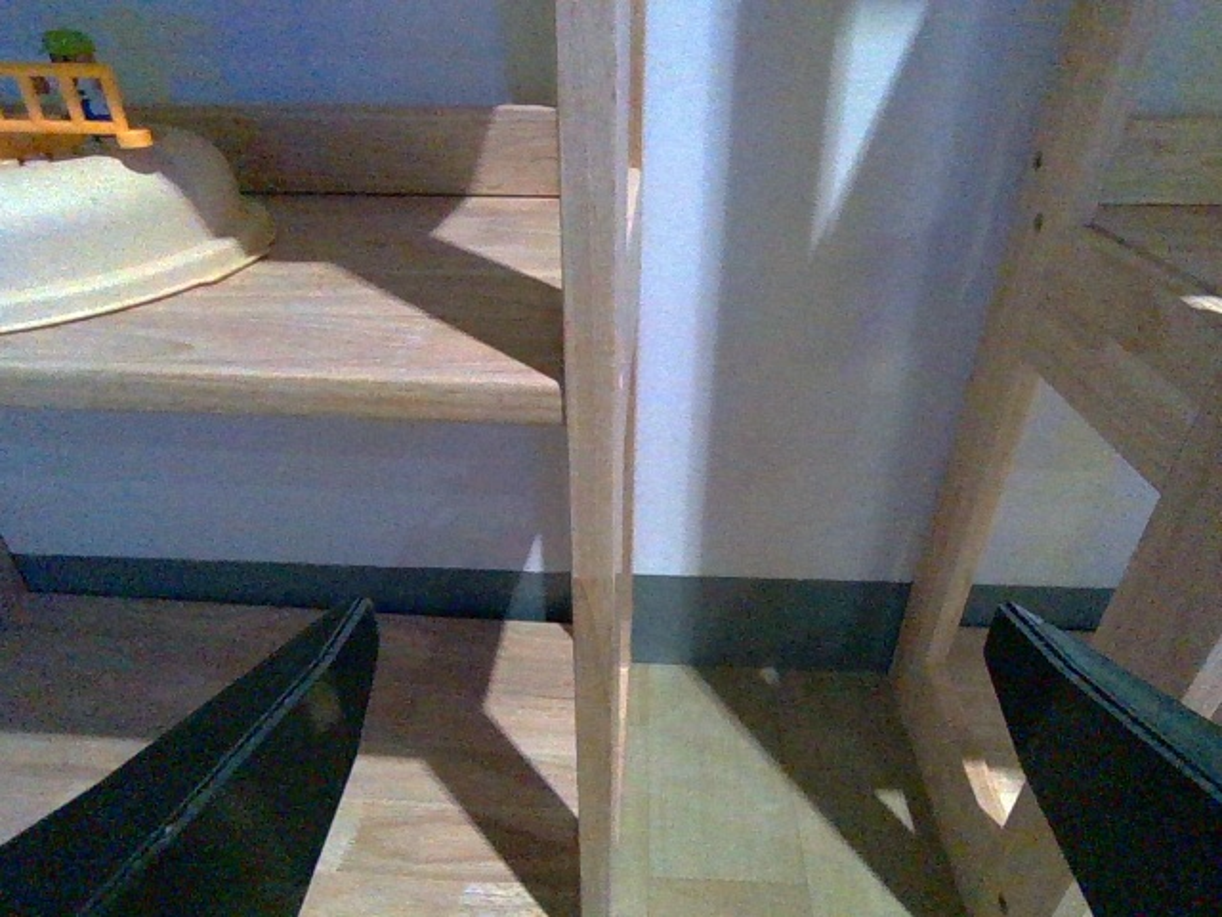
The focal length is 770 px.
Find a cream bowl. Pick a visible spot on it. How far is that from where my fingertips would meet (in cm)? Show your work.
Where the fingertips would meet: pixel (677, 630), depth: about 10.2 cm
Cream bowl: pixel (105, 230), depth: about 30.6 cm
Ahead = object depth - fingertip depth = 30.6 - 10.2 = 20.4 cm
Right of the fingertips: about -21.4 cm
Down from the fingertips: about -11.8 cm
Straight-line distance = sqrt(ahead^2 + right^2 + down^2) = sqrt(20.4^2 + (-21.4)^2 + (-11.8)^2) = 31.8 cm
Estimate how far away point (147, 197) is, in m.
0.320
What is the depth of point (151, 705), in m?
0.633
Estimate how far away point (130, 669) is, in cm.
66.6
